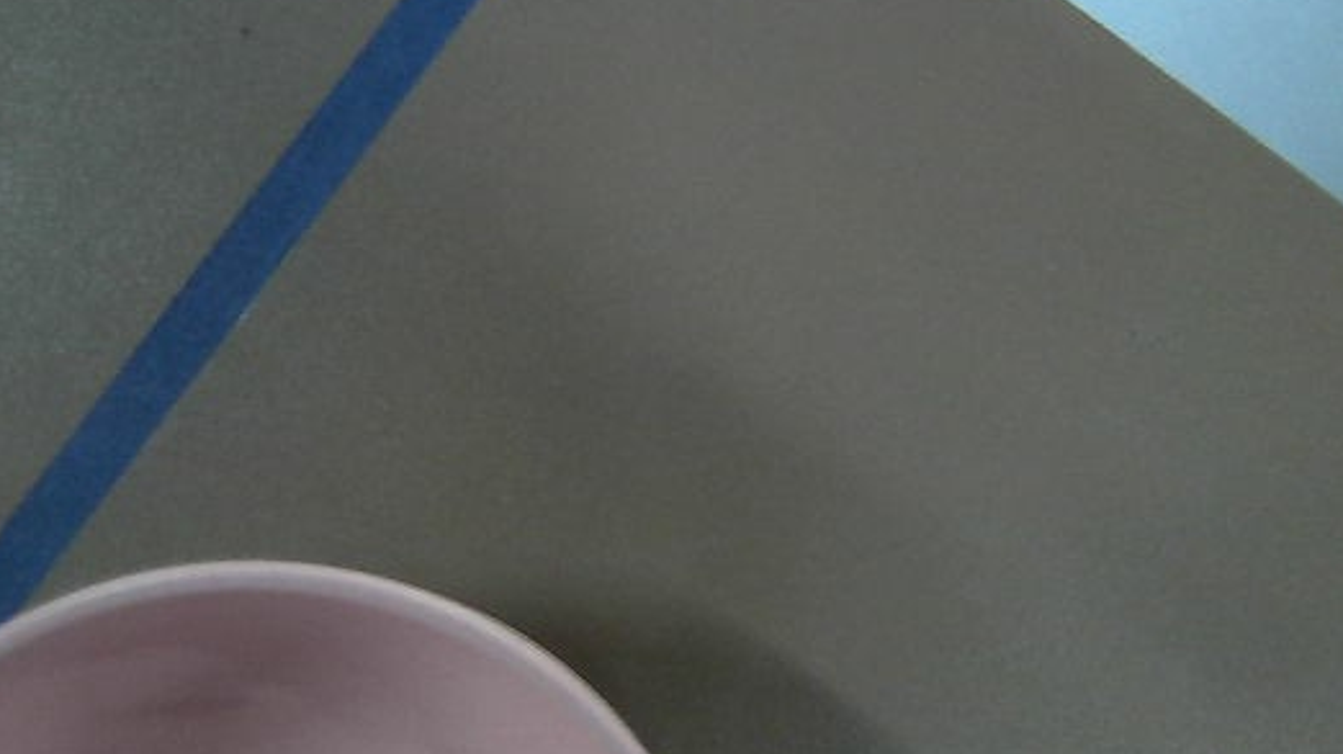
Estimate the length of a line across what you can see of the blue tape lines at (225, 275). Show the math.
Physical span ≈ 1.0 cm
Endpoints: (204, 259), (256, 298)
Apparent span = sqrt((256 - 204)^2 + (298 - 259)^2) = 65 px
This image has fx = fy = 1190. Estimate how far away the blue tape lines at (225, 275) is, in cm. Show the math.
Distance = focal length * physical span / apparent span = 1190 * 1.0 / 65 = 18.3 cm
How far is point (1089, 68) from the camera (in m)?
0.191
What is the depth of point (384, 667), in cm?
17.9
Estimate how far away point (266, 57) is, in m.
0.190
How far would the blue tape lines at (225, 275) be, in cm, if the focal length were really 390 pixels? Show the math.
Distance = focal length * physical span / apparent span = 390 * 1.0 / 65 = 6.0 cm
